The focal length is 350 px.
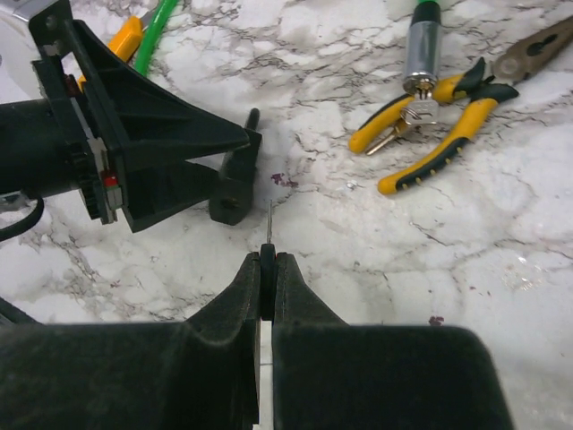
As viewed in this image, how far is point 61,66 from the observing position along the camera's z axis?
0.663 feet

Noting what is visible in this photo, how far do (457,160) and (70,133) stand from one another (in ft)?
0.736

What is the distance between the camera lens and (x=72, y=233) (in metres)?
0.384

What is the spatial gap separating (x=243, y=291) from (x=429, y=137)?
0.183 meters

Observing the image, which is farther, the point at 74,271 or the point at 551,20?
the point at 74,271

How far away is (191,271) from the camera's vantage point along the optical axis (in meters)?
0.303

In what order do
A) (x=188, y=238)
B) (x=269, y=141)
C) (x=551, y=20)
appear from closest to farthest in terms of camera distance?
(x=551, y=20) → (x=269, y=141) → (x=188, y=238)

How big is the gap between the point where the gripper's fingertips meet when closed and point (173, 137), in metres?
0.108

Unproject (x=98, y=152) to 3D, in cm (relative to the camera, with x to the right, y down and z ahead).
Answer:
(-9.7, -3.3, 17.8)

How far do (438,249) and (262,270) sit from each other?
0.142 m

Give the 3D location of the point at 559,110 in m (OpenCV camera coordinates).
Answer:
(0.157, -0.062, 0.201)

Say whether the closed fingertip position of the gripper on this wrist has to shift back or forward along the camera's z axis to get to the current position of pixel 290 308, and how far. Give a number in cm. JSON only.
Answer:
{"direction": "back", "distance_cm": 6.0}

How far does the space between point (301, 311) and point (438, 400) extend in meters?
0.057

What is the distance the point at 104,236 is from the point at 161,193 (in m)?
0.150

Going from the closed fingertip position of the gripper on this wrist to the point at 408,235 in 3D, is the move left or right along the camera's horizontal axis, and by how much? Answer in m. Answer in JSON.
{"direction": "right", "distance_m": 0.084}

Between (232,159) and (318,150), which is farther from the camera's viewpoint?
(318,150)

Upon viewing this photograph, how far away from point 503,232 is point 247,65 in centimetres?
24.0

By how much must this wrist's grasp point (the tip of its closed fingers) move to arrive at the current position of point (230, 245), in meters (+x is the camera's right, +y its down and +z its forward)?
(-0.043, 0.003, 0.140)

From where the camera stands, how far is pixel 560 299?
0.620ft

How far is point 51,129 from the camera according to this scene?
0.191m

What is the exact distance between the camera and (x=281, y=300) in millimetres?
94

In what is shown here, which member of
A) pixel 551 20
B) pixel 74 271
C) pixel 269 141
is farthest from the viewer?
pixel 74 271

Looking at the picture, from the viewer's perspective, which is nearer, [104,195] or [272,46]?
[104,195]

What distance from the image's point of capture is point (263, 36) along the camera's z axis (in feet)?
0.999

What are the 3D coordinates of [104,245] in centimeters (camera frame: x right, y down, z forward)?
(-19.0, 2.8, 35.9)

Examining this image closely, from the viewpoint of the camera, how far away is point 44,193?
20.4 centimetres

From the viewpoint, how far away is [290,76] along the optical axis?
0.939 feet
